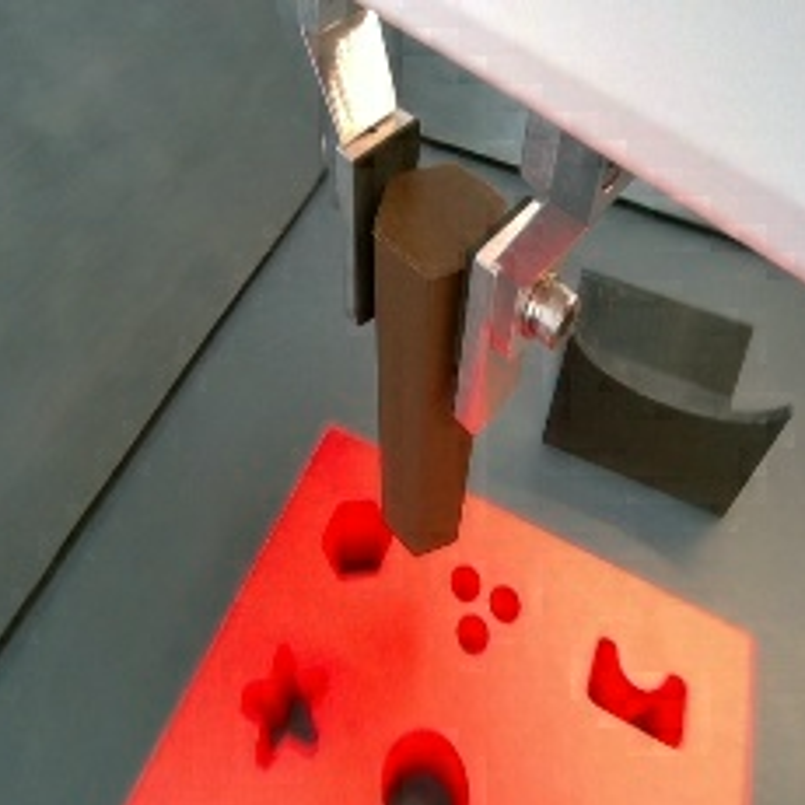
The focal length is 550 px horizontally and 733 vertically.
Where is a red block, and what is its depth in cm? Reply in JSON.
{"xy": [582, 726], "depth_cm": 23.8}
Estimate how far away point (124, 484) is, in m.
0.355
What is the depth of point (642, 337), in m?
0.396
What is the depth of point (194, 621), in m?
0.311
